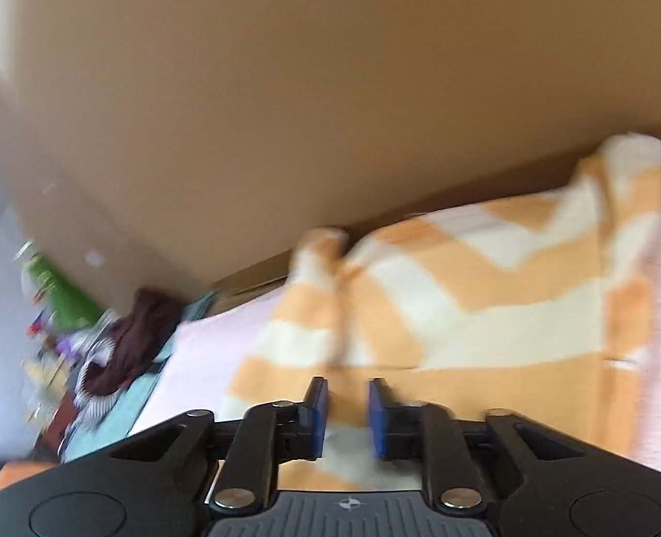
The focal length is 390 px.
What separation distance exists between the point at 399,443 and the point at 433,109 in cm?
15.9

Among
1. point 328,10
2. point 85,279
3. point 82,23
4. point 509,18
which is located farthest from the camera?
point 85,279

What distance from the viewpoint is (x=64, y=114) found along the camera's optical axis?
1.003 feet

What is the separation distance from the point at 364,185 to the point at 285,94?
3.09 inches

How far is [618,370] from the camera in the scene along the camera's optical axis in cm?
8.7

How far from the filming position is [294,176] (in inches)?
10.32

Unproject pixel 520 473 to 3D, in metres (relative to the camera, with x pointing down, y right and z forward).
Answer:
(0.037, 0.035, 0.057)

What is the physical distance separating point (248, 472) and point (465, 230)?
0.149m

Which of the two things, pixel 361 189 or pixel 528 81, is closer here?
pixel 528 81

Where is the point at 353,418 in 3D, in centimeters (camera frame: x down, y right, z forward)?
(5.9, 0.9, 14.3)

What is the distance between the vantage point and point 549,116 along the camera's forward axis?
0.507 feet

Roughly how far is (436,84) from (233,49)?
114 mm

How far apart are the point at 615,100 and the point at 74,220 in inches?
29.92

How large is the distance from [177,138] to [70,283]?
3.618 ft

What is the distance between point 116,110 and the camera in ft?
0.888

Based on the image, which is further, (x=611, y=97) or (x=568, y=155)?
(x=568, y=155)

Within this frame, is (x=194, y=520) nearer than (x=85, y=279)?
Yes

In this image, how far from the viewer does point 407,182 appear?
0.230 metres

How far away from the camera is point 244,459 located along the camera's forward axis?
2.65 inches

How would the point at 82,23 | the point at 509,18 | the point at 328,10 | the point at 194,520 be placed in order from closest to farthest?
the point at 194,520
the point at 509,18
the point at 328,10
the point at 82,23

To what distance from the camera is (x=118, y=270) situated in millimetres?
697

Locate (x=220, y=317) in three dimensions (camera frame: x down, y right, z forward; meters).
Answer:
(0.050, -0.115, 0.389)

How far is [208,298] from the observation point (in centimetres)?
53.5
